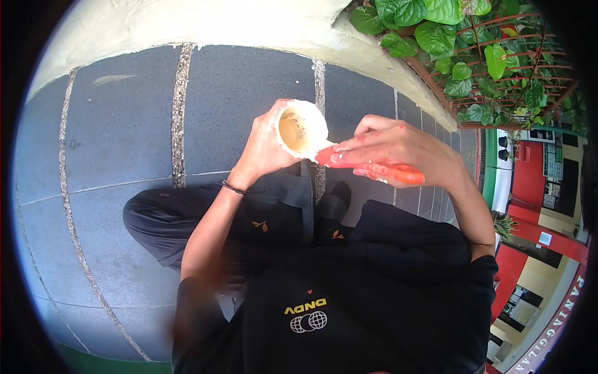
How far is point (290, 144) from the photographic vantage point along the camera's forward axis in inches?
14.38

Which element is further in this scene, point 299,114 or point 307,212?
point 307,212

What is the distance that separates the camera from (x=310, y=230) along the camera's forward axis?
1.703ft

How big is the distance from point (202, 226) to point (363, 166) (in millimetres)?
277

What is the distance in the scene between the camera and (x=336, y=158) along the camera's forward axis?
8.78 inches

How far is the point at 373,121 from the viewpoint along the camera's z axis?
212 mm

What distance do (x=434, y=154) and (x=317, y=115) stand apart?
197 millimetres

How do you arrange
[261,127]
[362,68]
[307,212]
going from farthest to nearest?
[362,68]
[307,212]
[261,127]

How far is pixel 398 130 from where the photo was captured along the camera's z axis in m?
0.18

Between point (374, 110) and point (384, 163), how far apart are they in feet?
2.01

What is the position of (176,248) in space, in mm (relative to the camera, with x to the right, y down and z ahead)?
(-268, 127, 318)

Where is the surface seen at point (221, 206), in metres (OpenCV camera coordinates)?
(-0.139, 0.032, 0.293)

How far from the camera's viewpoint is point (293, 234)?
518mm

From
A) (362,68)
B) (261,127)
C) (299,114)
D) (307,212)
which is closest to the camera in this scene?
(261,127)

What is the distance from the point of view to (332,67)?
0.57 m

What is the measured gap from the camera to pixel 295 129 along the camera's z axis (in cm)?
35.7

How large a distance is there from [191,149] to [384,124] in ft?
1.46

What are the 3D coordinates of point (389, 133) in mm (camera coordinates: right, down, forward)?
(92, -59, 190)

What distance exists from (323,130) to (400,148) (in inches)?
6.41

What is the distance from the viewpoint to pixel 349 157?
211mm

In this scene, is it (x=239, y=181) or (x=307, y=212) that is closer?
(x=239, y=181)

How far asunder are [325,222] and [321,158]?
1.187 ft
